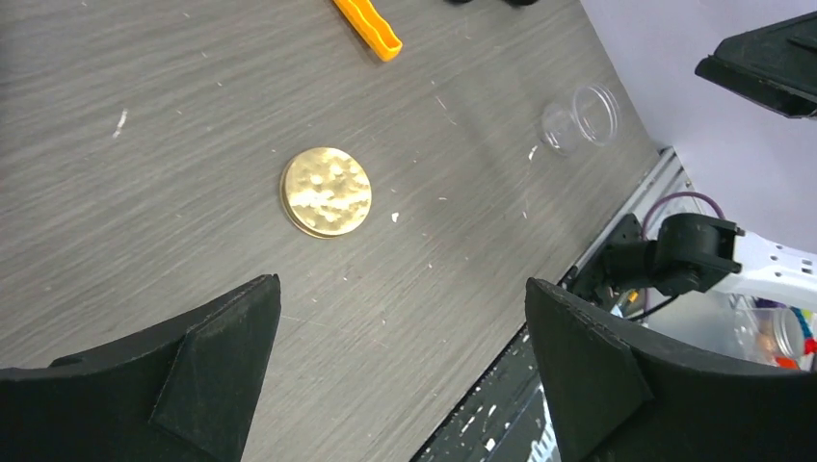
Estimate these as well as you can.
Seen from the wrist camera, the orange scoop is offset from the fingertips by 0.035 m left.
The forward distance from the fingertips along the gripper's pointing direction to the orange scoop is 0.344 m.
